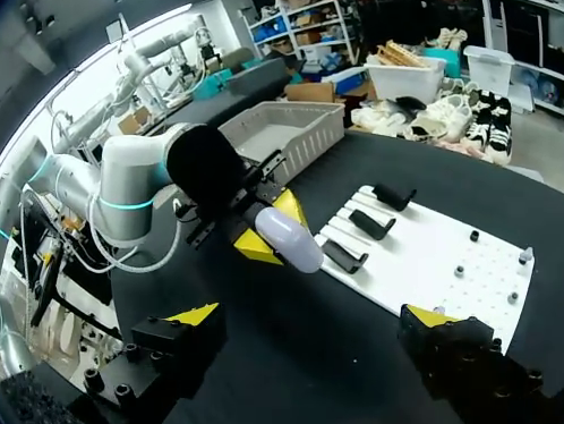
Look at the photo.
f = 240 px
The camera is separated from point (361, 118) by 994 mm.
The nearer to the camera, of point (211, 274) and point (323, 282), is point (323, 282).
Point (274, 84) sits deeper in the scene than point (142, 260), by 838 mm.
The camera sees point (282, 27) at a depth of 3311 mm.
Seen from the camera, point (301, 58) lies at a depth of 3486 mm.
